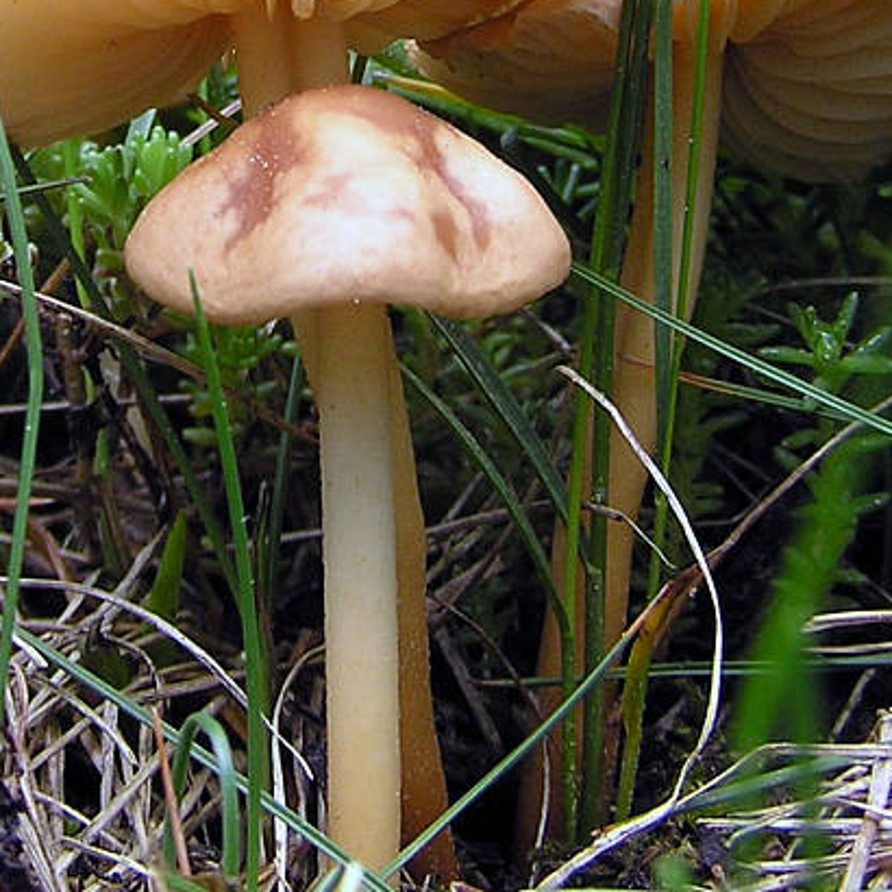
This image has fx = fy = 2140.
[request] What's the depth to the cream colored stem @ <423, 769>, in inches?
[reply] 6.1 in
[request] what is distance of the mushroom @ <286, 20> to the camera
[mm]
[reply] 147 mm
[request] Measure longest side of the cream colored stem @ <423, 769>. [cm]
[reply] 6.2 cm
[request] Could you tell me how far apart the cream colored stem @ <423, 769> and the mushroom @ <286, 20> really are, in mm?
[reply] 55 mm
